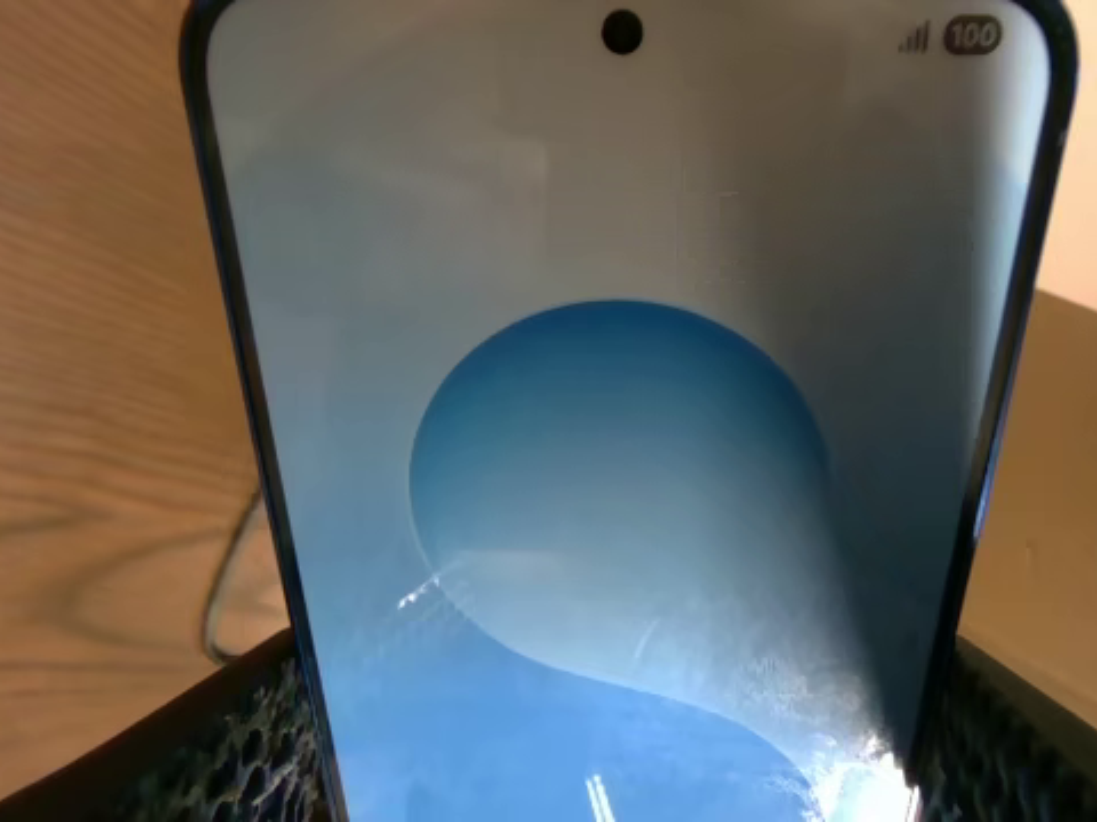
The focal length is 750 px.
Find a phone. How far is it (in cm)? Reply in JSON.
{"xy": [627, 231], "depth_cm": 6.9}
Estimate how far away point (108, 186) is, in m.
0.25
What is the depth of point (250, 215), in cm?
6.9
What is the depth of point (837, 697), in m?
0.09
